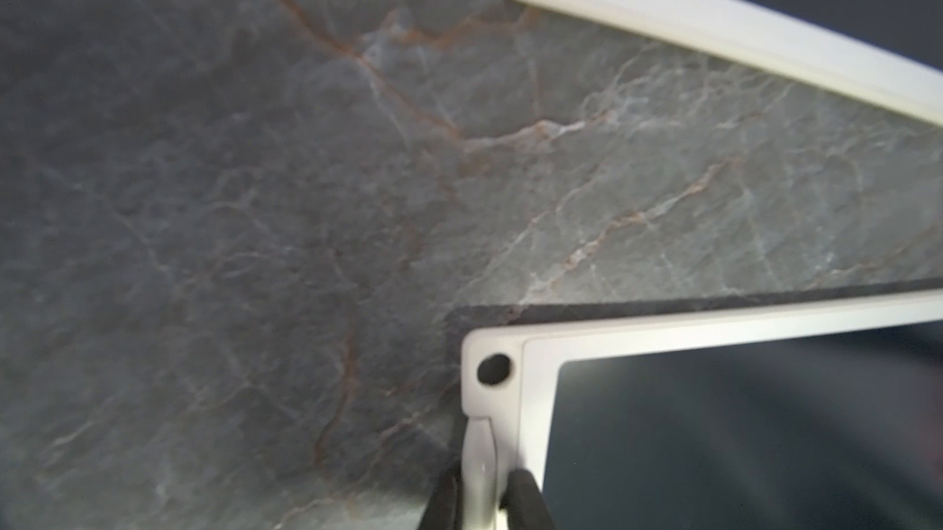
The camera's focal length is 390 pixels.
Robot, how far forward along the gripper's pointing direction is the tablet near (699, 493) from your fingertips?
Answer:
Approx. 0.8 cm
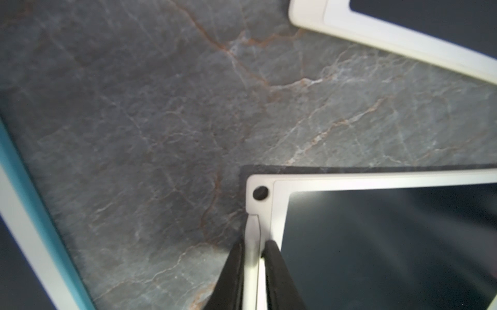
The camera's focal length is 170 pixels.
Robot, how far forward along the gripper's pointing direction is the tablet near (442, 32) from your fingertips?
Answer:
Approx. 2.6 cm
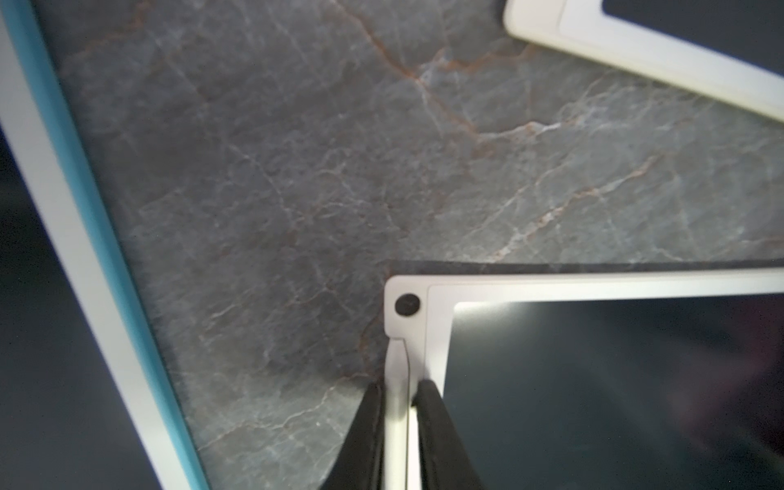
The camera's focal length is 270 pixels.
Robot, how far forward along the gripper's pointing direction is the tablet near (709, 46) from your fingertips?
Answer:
Approx. 2.3 cm
